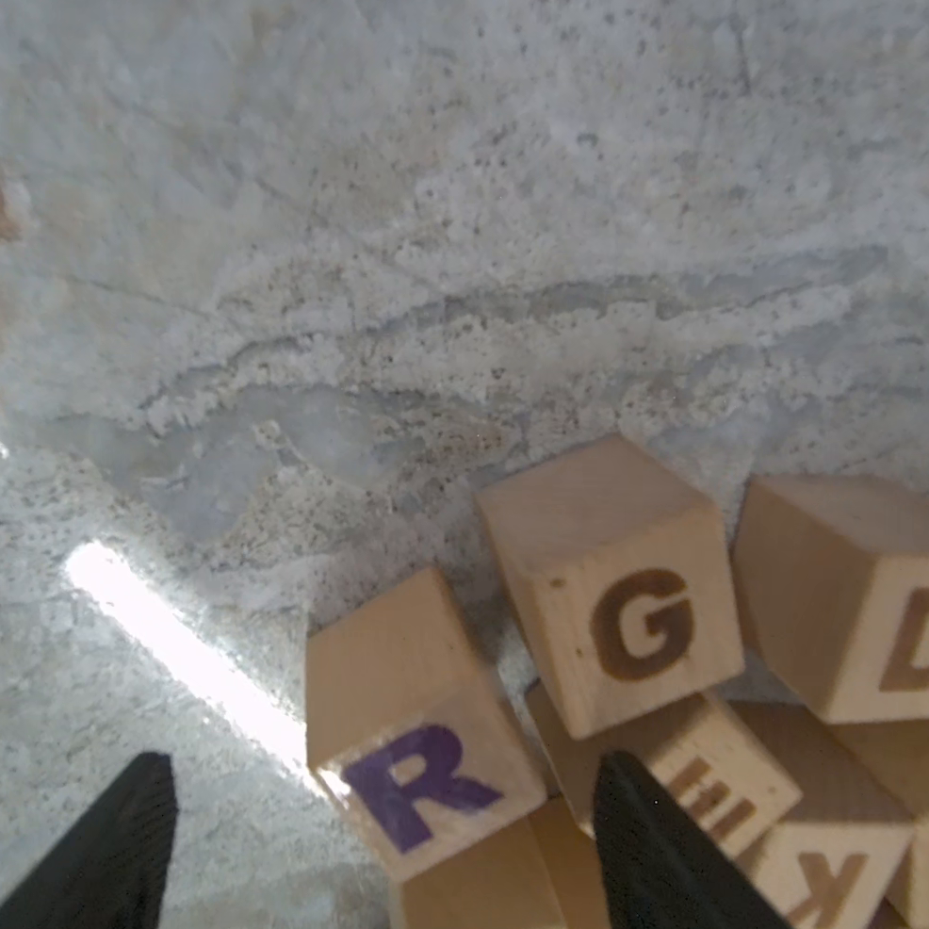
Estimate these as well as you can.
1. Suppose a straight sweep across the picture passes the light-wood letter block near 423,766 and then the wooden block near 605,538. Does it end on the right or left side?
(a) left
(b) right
b
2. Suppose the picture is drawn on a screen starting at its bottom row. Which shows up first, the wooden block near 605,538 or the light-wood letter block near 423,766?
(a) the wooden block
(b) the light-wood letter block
b
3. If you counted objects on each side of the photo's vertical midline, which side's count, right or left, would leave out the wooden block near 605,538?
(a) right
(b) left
b
